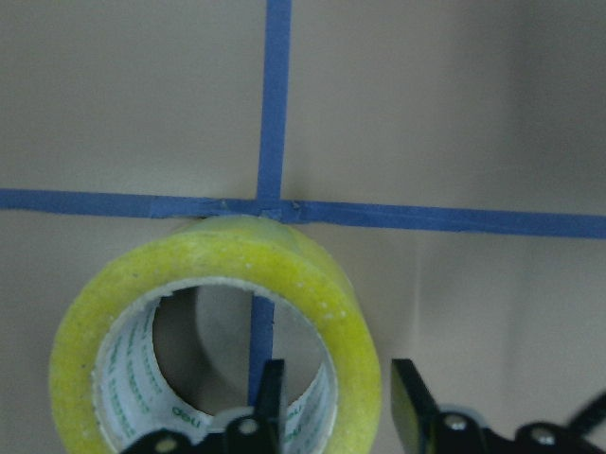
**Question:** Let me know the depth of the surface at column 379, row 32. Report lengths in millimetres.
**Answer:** 177mm.

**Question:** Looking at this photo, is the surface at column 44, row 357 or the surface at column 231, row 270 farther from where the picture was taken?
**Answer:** The surface at column 44, row 357.

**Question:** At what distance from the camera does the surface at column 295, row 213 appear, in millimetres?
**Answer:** 187mm.

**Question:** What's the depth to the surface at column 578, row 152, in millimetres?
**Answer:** 181mm.

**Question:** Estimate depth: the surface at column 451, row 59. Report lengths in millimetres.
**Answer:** 177mm.

